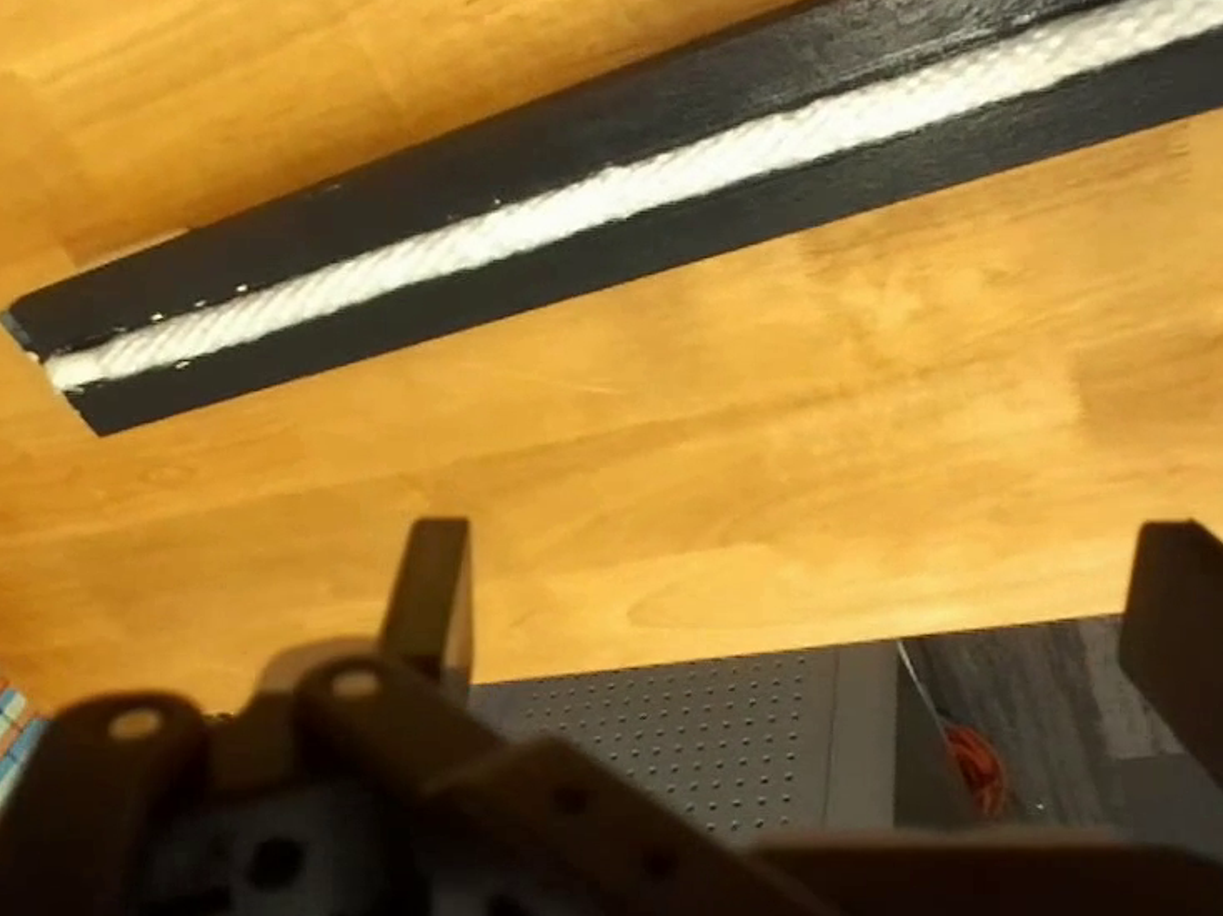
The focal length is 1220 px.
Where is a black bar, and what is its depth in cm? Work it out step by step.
Pixel: (507, 164)
Edge pixels: (800, 6), (860, 212)
Span in pixels = √((860 - 800)² + (212 - 6)²) = 215 px
Real span ≈ 6.7 cm
Distance = focal length · real span / span in pixels = 1220 · 6.7 / 215 = 38.0 cm
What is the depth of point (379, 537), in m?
0.618
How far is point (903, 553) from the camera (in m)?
0.549
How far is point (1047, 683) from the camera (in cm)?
162.6
